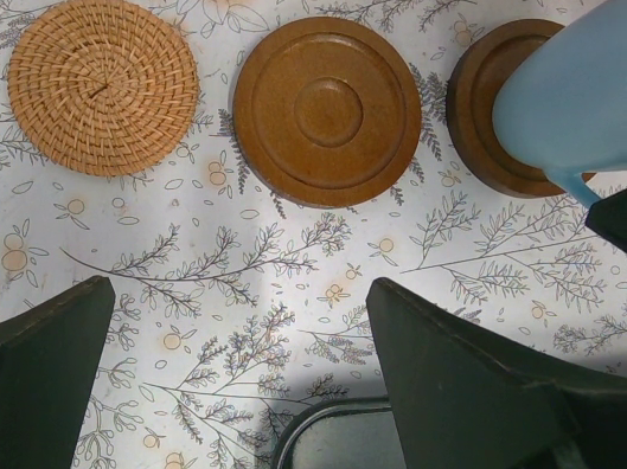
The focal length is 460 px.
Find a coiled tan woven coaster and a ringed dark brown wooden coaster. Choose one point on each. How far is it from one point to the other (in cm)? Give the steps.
Coiled tan woven coaster: at (103, 87), depth ≈ 24.5 cm
Ringed dark brown wooden coaster: at (327, 113), depth ≈ 26.3 cm
Offset across the image ≈ 12.3 cm
Depth offset = 26.3 − 24.5 = 1.8 cm
Straight-line distance = √(offset across the image² + depth offset²) = √(12.3² + 1.8²) = 12.4 cm
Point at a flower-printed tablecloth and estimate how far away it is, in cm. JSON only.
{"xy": [224, 257], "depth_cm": 25.7}
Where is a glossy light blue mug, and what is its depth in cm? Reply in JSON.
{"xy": [571, 87], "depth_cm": 21.1}
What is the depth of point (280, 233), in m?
0.26
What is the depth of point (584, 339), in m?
0.29
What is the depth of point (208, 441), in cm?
25.1
